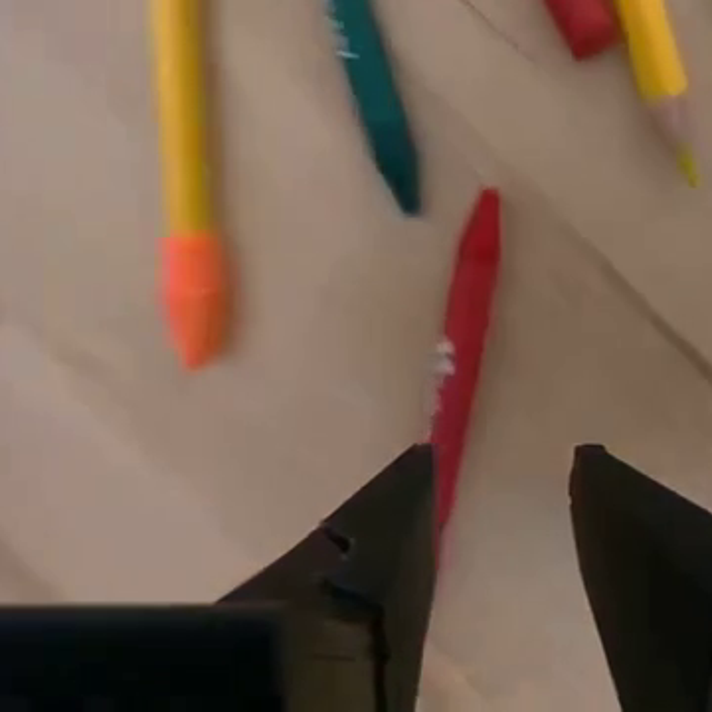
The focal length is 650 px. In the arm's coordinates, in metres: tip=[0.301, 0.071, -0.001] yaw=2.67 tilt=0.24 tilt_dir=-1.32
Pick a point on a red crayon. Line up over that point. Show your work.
Red crayon: pixel (469, 297)
Where the gripper would land: (517, 450)
Gap right in the picture ≈ -0.009 m
Gap up in the picture ≈ 0.028 m
Picture right, in the arm's axes = (cos(yaw), sin(yaw)) = (cos(2.67), sin(2.67)) = (-0.891, 0.454)
Picture up, in the arm's axes = (-sin(yaw), cos(yaw)) = (-0.454, -0.891)
Move = gap right × picture right + gap up × picture up = -0.009 × (-0.891, 0.454) + 0.028 × (-0.454, -0.891) = (-0.005, -0.029) m
Goal = tip + move = (0.301, 0.071) + (-0.005, -0.029) = (0.296, 0.042) m
Length of the move = √((-0.005)² + (-0.029)²) = 0.029 m
Lined up to begin with (within 0.02 m)? 0.029 ≥ 0.02, so no
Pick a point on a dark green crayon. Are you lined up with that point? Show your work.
Dark green crayon: pixel (360, 46)
Where the gripper would land: (517, 450)
Gap right in the picture ≈ -0.026 m
Gap up in the picture ≈ 0.069 m
Picture right, in the arm's axes = (cos(yaw), sin(yaw)) = (cos(2.67), sin(2.67)) = (-0.891, 0.454)
Picture up, in the arm's axes = (-sin(yaw), cos(yaw)) = (-0.454, -0.891)
Move = gap right × picture right + gap up × picture up = -0.026 × (-0.891, 0.454) + 0.069 × (-0.454, -0.891) = (-0.008, -0.073) m
Goal = tip + move = (0.301, 0.071) + (-0.008, -0.073) = (0.293, -0.002) m
Length of the move = √((-0.008)² + (-0.073)²) = 0.073 m
Lined up (within 0.02 m)? 0.073 ≥ 0.02, so no
